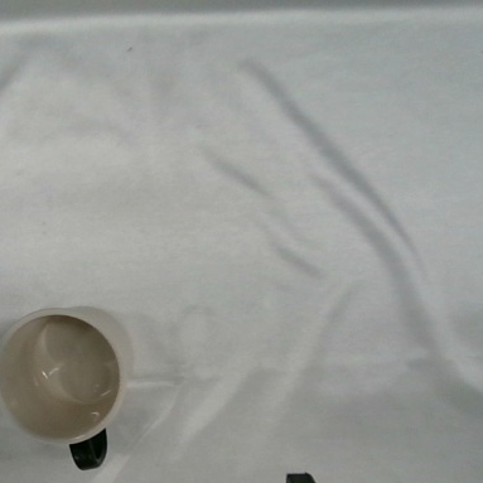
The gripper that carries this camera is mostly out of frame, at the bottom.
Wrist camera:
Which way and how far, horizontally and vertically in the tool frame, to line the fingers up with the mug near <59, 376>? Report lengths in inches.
Left 3.4 inches and down 1.2 inches
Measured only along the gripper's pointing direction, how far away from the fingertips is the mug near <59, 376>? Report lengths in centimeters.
Around 24.8 centimeters
